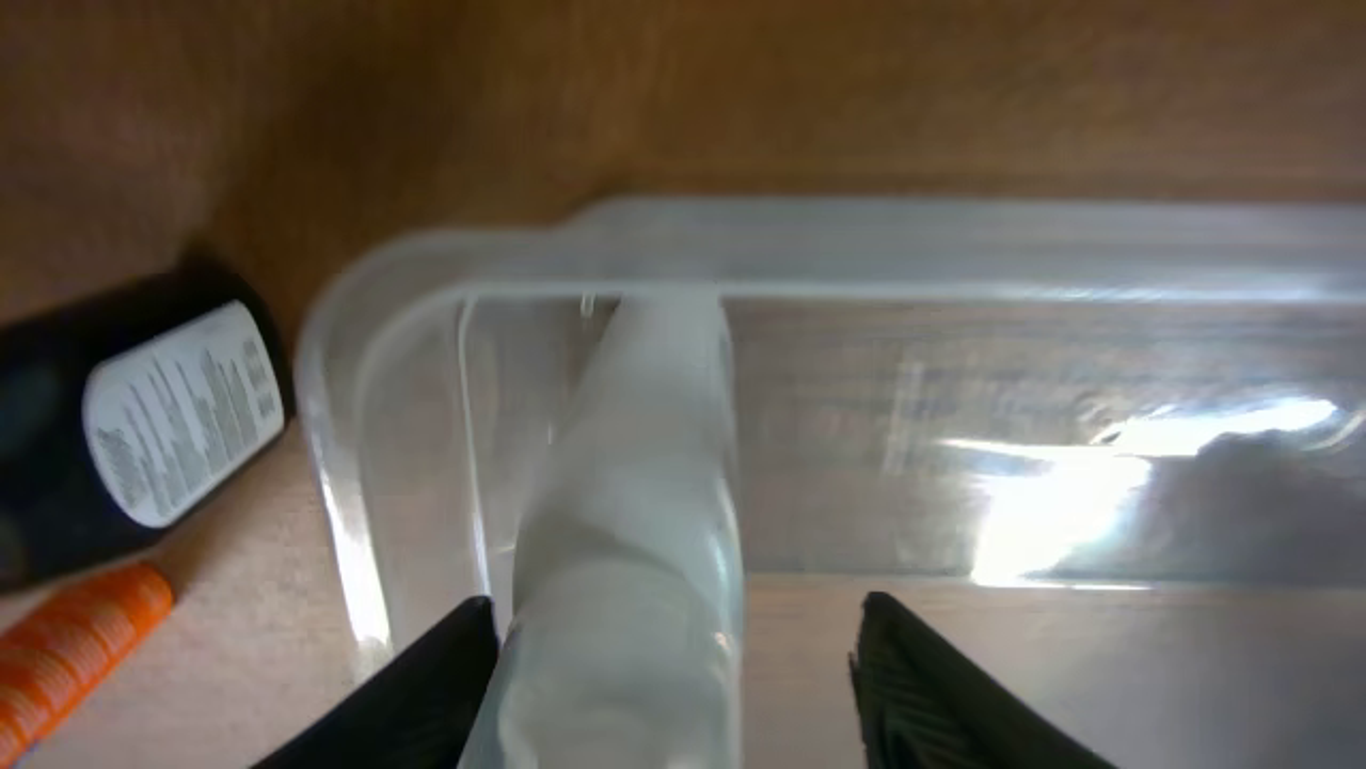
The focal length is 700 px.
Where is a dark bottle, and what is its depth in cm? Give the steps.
Location: (144, 372)
Opposite edges: (80, 304), (166, 532)
Apparent span = sqrt((166 - 80)^2 + (532 - 304)^2) = 244 px
Actual span: about 4.9 cm
Depth = focal length * actual span / apparent span = 700 * 4.9 / 244 = 14.1 cm
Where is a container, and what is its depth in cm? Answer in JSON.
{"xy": [1051, 381], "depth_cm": 18.4}
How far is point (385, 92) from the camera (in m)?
0.16
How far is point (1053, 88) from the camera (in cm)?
15.6
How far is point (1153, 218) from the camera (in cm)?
16.7
